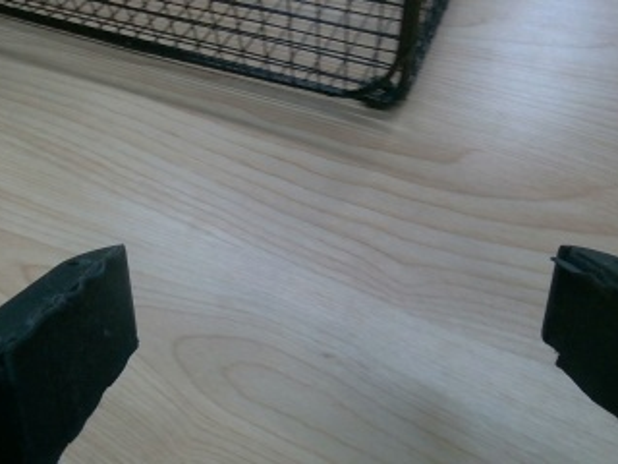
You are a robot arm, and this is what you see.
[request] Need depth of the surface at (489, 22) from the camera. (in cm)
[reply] ~23.2 centimeters
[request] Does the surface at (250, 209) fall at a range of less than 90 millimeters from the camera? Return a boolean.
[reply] false
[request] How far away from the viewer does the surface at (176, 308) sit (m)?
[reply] ~0.159 meters
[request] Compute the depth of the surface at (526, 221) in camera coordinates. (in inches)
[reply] ~6.6 inches
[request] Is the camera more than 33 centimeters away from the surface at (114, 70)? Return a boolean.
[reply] false
